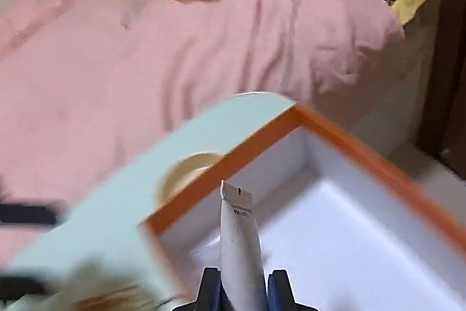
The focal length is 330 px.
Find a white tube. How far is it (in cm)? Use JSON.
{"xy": [244, 307], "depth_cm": 10.4}
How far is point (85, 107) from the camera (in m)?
0.563
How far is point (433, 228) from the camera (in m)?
0.159
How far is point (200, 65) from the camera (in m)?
0.512
